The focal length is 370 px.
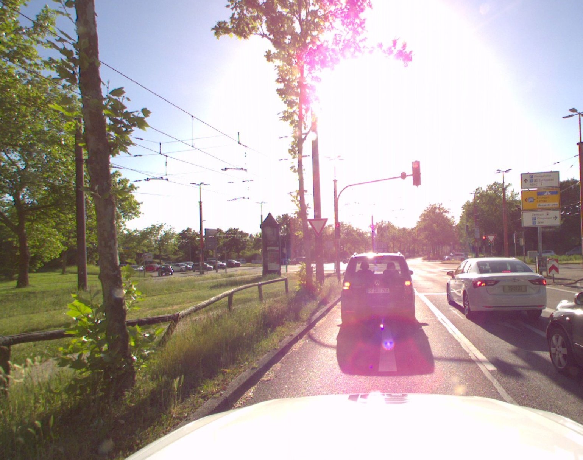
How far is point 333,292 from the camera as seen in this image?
13364 millimetres

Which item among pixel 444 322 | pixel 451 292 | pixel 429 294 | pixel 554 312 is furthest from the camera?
pixel 429 294

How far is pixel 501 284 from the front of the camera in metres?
7.33

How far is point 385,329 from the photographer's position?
24.0 feet

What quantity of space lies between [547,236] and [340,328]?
72.1m

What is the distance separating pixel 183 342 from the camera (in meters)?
5.19

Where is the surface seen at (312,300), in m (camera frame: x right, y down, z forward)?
(0.71, 2.18, 11.45)

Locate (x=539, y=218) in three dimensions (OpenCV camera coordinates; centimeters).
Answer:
(1476, -76, 1939)

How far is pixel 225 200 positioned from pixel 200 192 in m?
32.9

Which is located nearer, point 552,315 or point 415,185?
point 552,315

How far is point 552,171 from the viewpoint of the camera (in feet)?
63.1

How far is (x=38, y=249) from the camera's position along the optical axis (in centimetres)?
3858

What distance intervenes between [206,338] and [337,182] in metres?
36.3

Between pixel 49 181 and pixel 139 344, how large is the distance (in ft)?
90.3

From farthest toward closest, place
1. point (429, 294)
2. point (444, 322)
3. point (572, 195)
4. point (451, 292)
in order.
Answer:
point (572, 195) > point (429, 294) > point (451, 292) > point (444, 322)

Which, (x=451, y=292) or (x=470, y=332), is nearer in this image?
(x=470, y=332)

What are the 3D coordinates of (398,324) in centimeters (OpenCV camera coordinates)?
(238, 207, 772)

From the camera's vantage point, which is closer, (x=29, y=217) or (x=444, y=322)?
(x=444, y=322)

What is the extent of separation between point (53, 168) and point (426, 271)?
1149 inches

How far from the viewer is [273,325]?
747cm

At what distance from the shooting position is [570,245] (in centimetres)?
5552

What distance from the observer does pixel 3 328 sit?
9.29 meters

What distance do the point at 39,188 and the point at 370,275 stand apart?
28007mm
